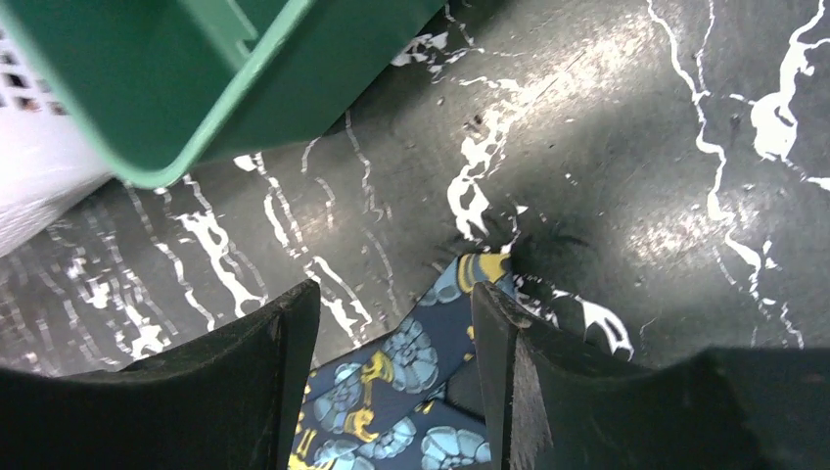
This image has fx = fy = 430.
Query: To line up sideways with the white basket at (x=53, y=170), should the gripper move to the left or to the right?
Result: left
Query: Answer right or left: which side of the green divided tray at (x=191, y=80) is the gripper on in the image?
Result: right
Query: Which sideways direction, as seen in the image, moves the gripper toward the fabric at (x=379, y=423)?
Result: left
Query: Would the gripper's fingertips pass the green divided tray at (x=191, y=80) on a forward move of 4 cm?
Result: no
Query: vertically in the picture, does the white basket at (x=53, y=170) go down or up to reach the fabric at (x=379, y=423)?
Result: down
